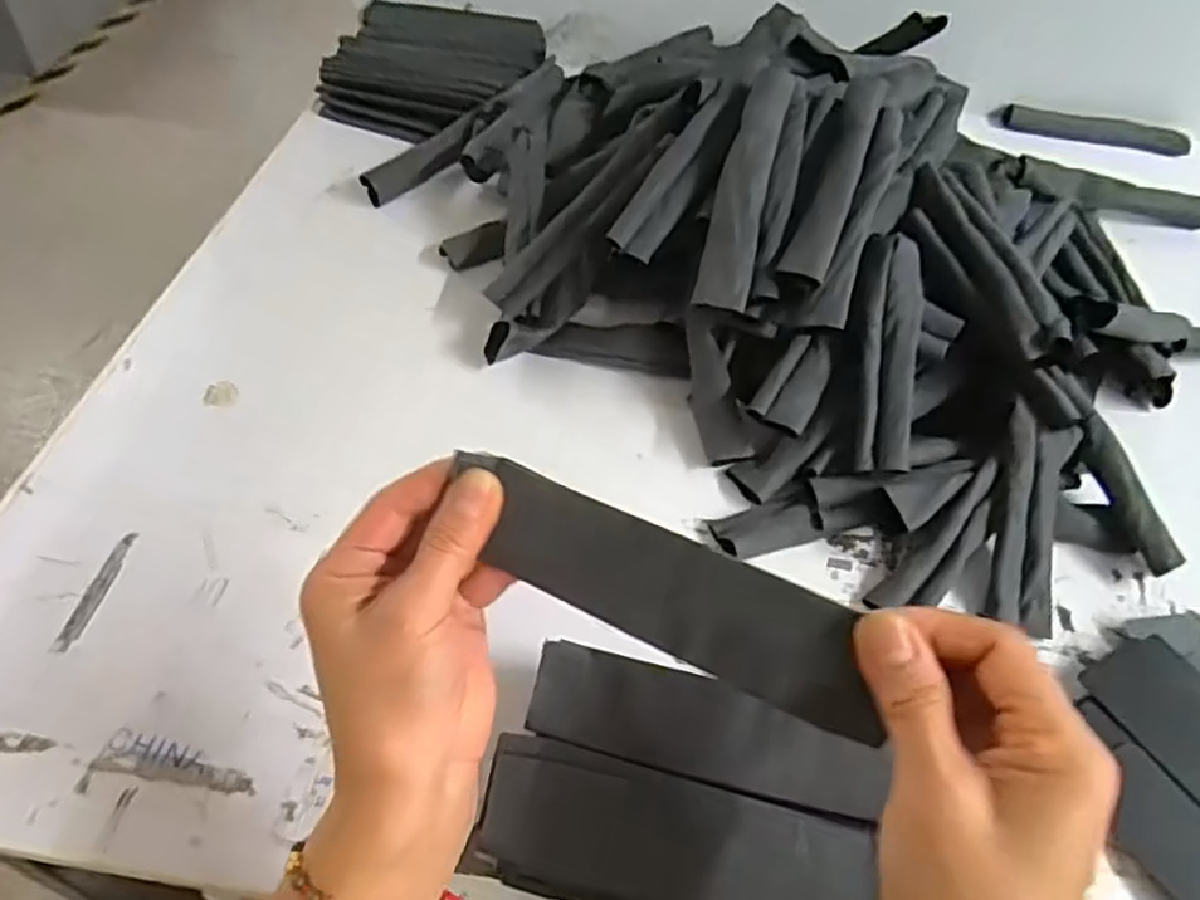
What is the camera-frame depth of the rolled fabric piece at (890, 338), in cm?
54.0
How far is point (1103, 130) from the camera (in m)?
0.872
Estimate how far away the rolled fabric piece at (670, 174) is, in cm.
58.3
